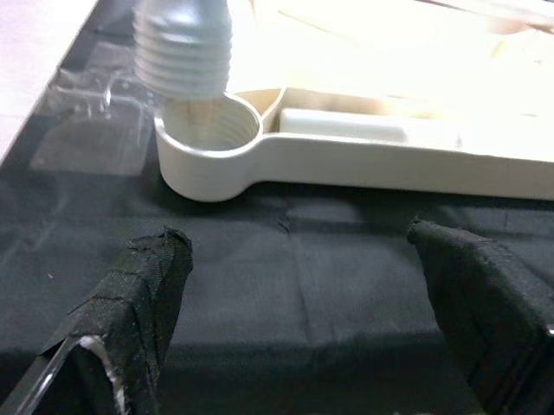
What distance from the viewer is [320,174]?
7.28 inches

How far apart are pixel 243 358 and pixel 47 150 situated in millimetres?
139

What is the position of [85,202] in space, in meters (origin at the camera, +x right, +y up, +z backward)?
(-0.087, 0.002, -0.157)

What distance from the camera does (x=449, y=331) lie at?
0.267ft

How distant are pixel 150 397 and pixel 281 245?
10.0 centimetres

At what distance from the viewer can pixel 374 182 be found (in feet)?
0.641

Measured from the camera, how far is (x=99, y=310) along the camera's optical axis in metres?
0.061

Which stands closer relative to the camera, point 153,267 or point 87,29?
point 153,267

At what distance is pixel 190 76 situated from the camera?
13.8 centimetres

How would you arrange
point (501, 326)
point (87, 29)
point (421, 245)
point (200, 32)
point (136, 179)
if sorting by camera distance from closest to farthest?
point (501, 326) → point (421, 245) → point (200, 32) → point (136, 179) → point (87, 29)

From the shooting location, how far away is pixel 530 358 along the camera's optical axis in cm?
6.0

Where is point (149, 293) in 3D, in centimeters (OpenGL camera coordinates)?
(-2.6, -1.7, -6.9)

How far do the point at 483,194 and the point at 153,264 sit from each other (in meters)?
0.210

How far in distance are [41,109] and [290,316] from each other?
0.173 meters

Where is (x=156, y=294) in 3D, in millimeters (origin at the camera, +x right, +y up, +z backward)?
(-25, -18, -72)

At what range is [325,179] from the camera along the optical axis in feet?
0.619

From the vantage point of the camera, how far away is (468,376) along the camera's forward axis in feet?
0.238

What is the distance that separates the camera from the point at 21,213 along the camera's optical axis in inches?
5.71

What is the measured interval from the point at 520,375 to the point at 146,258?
0.246 feet

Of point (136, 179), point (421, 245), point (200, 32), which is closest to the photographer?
point (421, 245)

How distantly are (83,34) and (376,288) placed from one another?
25.6 cm

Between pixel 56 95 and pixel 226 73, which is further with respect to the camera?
pixel 56 95

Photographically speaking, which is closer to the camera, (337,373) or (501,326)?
(501,326)
